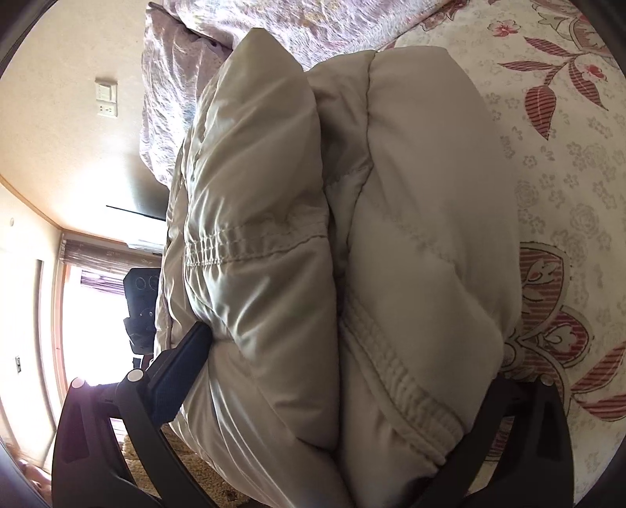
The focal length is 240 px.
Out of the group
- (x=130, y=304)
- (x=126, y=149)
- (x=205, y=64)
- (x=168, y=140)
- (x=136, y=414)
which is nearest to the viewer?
(x=136, y=414)

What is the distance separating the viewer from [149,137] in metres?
0.494

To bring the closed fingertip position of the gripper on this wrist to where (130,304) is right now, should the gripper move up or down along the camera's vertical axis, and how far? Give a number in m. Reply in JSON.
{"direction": "down", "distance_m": 0.027}

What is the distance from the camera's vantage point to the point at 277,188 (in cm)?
6.9

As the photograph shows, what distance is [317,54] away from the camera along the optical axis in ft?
0.696

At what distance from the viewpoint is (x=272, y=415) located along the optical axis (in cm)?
6.5

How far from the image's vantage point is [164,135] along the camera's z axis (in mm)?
451

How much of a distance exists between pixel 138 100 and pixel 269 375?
2.611 feet

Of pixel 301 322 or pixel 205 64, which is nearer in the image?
pixel 301 322

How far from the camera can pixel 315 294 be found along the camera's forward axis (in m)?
0.068

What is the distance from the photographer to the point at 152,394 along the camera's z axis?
61 millimetres

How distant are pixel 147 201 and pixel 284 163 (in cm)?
130.3

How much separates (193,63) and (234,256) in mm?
401

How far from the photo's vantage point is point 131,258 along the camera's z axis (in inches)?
107.18

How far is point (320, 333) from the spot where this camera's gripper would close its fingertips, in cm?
6.4

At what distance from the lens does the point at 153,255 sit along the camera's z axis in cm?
299.4

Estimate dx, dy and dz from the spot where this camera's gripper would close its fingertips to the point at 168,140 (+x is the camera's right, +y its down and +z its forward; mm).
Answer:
(-360, -318, 345)

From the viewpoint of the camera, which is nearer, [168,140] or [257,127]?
[257,127]

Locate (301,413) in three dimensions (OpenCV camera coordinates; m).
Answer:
(-0.003, 0.048, 0.061)

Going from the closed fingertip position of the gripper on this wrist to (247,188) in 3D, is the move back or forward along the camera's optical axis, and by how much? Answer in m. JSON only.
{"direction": "back", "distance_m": 0.062}

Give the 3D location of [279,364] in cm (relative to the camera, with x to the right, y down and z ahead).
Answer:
(-1.0, 3.2, 6.4)

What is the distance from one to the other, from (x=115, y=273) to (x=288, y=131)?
3.652 m

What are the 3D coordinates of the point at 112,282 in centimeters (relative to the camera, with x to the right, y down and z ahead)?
(-274.2, 39.6, 245.4)

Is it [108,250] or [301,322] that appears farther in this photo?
[108,250]

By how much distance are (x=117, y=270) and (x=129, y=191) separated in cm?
242.8

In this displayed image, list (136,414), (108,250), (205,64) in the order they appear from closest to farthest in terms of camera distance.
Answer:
(136,414) → (205,64) → (108,250)

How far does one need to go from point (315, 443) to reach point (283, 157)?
91mm
